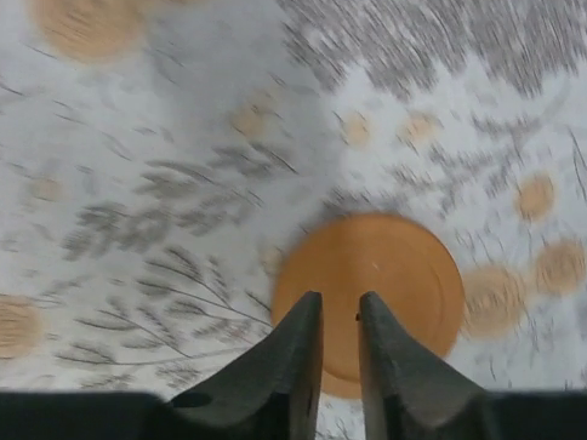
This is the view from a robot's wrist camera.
Question: Camera distance of pixel (569, 190)?
Answer: Roughly 24 cm

Question: Camera distance of pixel (102, 356)?
Answer: Roughly 24 cm

Question: Camera distance of pixel (55, 142)?
Answer: Roughly 23 cm

Question: Camera distance of pixel (184, 275)?
Answer: Roughly 24 cm

Question: Camera distance of pixel (138, 193)?
Answer: Roughly 23 cm

Question: Camera distance of pixel (272, 287)?
Answer: Roughly 24 cm

Question: Give me the depth of pixel (64, 329).
Answer: Roughly 24 cm

